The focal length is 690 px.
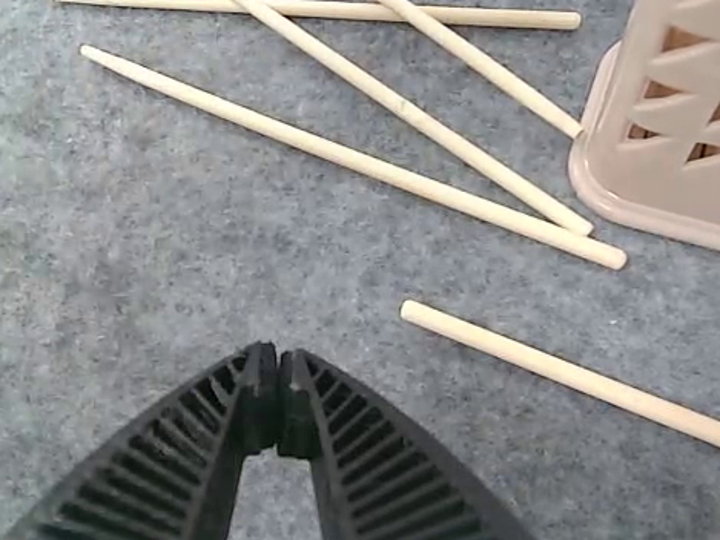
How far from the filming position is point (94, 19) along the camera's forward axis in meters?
0.257

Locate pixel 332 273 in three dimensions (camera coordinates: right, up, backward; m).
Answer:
(-0.008, -0.001, -0.198)

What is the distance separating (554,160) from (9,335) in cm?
16.8

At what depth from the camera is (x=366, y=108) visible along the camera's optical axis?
8.88 inches

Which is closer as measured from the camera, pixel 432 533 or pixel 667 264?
pixel 432 533

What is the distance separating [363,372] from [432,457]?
0.283 feet

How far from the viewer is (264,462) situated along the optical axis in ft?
0.577

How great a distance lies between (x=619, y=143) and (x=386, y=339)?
78 millimetres

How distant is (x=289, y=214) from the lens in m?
0.209

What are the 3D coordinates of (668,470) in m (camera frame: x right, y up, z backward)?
(0.072, -0.047, -0.167)

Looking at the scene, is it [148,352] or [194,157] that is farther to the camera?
[194,157]

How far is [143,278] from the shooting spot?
8.00 inches

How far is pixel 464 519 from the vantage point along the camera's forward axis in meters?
0.087

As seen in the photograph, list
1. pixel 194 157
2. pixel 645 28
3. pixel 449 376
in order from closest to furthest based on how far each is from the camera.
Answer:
pixel 645 28, pixel 449 376, pixel 194 157

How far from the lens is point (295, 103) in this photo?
229mm

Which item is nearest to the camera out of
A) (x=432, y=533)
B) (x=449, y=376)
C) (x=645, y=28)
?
(x=432, y=533)

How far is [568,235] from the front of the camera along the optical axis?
19.4 centimetres

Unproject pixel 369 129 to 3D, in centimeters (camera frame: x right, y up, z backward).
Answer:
(0.3, 4.5, -22.1)

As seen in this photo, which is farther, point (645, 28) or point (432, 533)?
point (645, 28)

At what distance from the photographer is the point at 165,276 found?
7.99 inches

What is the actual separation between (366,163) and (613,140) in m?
0.071

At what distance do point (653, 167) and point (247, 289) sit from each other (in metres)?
0.113

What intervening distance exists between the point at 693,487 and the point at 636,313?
0.145 ft
